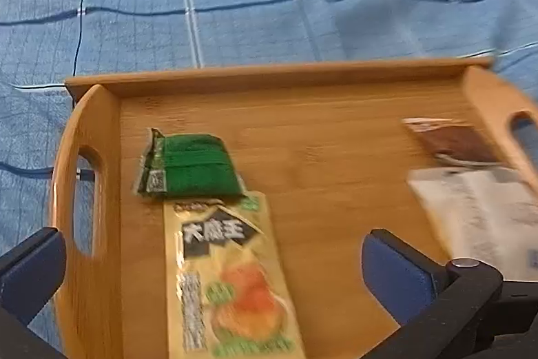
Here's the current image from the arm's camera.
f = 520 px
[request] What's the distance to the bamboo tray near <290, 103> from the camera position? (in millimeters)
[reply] 398 millimeters
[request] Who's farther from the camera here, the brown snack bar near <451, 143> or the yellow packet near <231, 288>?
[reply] the brown snack bar
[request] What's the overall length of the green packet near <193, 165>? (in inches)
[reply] 2.4 inches
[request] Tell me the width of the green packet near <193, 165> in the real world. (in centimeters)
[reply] 4.2 centimeters
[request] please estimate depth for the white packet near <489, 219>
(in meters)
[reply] 0.275 meters
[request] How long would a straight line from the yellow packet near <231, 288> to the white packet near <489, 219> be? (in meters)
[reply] 0.159 meters
